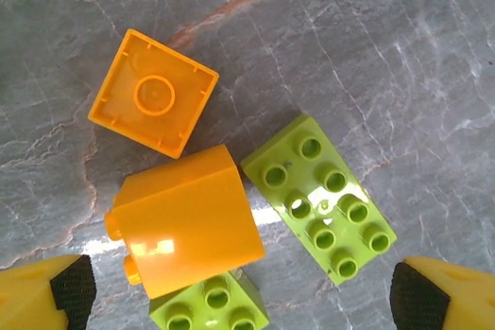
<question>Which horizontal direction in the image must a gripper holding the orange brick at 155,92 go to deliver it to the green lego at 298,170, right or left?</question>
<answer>right</answer>
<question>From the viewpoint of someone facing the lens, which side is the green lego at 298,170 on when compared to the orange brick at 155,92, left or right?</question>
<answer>left</answer>
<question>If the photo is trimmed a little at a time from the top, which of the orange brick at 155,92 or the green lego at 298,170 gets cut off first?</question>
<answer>the orange brick</answer>
